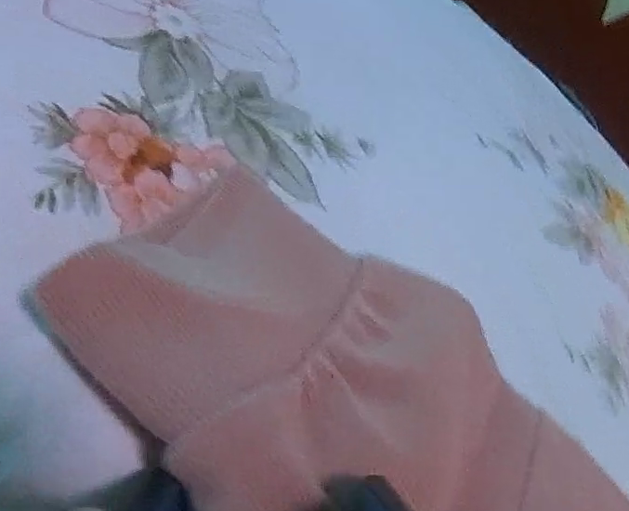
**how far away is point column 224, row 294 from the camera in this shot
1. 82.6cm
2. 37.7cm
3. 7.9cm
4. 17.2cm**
4

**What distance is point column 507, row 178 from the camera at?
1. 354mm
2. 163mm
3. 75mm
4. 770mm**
1

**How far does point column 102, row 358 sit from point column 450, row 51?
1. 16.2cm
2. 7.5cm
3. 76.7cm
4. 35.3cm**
4

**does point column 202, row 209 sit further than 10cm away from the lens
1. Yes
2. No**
1

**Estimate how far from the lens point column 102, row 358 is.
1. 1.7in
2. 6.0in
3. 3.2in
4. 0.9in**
2

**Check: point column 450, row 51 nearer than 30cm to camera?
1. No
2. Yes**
1

